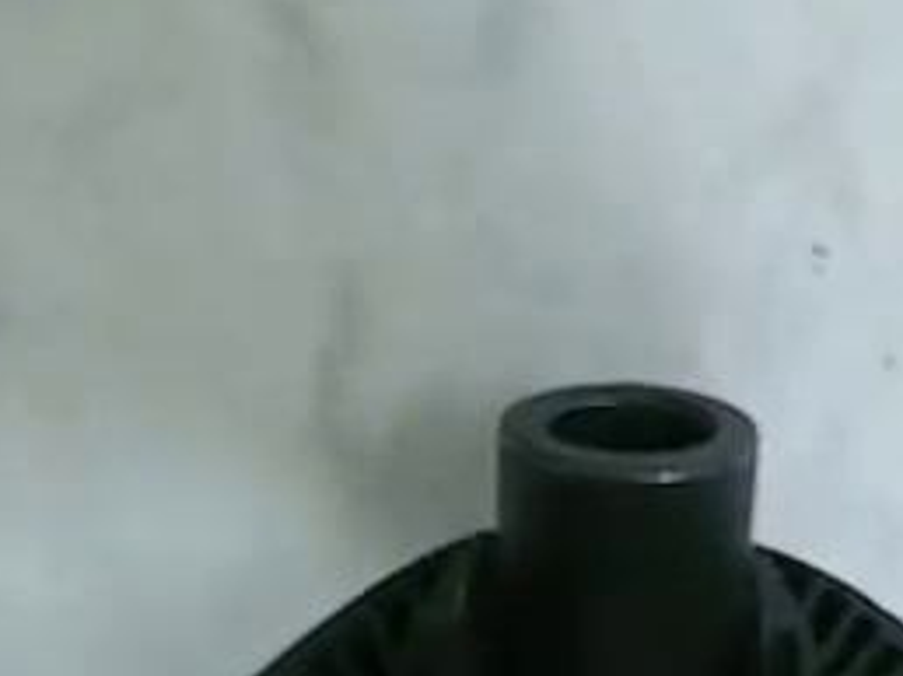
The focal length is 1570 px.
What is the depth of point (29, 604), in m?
0.14
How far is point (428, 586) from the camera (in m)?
0.12
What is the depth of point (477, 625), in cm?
12.1
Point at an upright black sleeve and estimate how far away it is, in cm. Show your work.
Position in the image: (628, 495)
Edges: (484, 647), (757, 647)
Apparent size = 757 − 484 = 273 px
True size ≈ 2.1 cm
Distance from the camera = focal length × true size / apparent size = 1570 × 2.1 / 273 = 12.1 cm
